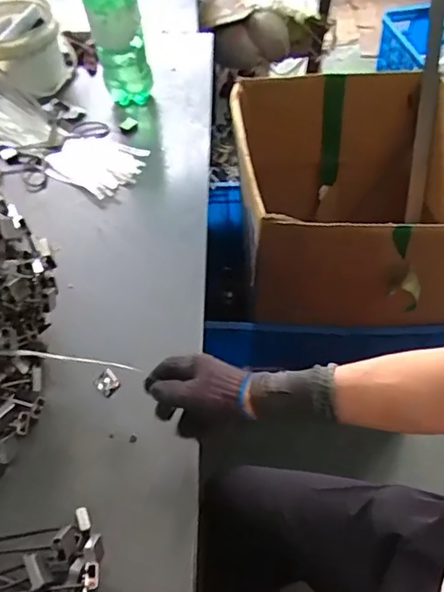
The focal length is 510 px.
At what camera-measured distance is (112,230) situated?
0.941 meters

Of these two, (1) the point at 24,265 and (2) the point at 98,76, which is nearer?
(1) the point at 24,265

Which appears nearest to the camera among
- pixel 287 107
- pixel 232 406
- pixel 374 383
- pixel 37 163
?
pixel 374 383

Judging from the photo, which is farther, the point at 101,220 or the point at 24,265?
the point at 101,220

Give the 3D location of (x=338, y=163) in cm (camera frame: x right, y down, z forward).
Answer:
(31.5, -35.5, 138.9)

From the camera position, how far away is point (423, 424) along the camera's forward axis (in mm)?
496

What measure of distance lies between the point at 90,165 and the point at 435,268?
70.4 cm

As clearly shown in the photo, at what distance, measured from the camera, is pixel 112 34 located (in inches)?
43.83

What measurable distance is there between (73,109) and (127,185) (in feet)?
1.031

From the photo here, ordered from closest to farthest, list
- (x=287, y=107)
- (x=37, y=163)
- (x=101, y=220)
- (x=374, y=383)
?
(x=374, y=383)
(x=101, y=220)
(x=37, y=163)
(x=287, y=107)

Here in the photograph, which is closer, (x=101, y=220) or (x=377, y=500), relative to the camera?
(x=377, y=500)

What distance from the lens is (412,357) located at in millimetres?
505

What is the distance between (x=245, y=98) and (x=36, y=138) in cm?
46.0

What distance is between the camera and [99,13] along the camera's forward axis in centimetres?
107.3

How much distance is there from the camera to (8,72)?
116.7 cm

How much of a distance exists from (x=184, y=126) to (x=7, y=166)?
0.379 meters

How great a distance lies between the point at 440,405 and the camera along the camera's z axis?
0.483 m

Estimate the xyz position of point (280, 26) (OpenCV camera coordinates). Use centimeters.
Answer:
(19.5, -88.4, 173.0)

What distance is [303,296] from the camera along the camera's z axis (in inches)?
42.56

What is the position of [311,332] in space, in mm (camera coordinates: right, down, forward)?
(201, 83, 1145)

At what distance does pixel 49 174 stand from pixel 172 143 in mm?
298

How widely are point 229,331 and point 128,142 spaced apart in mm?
462

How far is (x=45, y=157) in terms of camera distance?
106.8 cm
